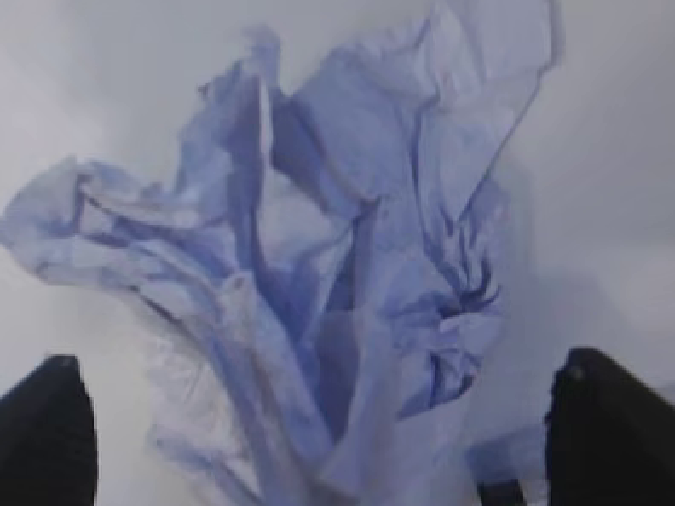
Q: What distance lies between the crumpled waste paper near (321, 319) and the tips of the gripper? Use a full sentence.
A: Distance from the claw tips to the crumpled waste paper near (321, 319) is estimated at 0.9 centimeters.
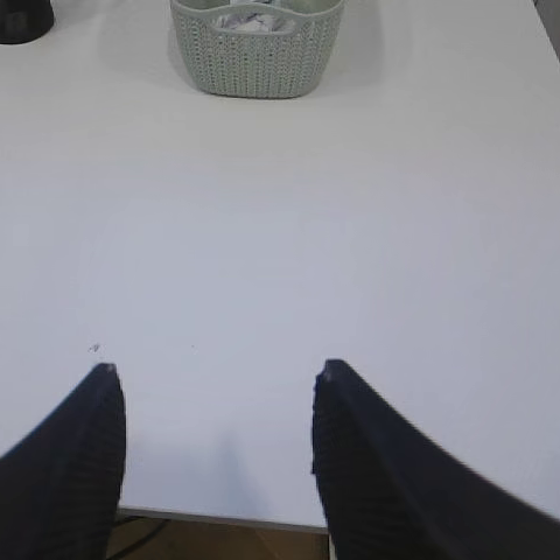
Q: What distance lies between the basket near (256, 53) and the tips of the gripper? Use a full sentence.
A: Distance from the claw tips to the basket near (256, 53) is estimated at 41.7 centimeters.
